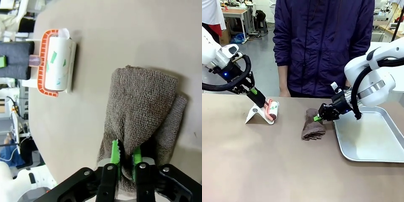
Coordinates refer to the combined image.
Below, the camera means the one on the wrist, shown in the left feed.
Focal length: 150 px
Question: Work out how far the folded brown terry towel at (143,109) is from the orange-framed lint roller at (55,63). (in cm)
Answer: 20.6 cm

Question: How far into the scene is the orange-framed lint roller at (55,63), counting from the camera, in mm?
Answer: 272 mm

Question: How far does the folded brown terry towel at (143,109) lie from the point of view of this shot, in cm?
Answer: 12.3 cm

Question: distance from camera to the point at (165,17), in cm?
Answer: 14.1 cm

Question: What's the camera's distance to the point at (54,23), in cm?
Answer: 39.5 cm

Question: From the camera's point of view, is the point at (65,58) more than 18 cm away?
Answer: yes

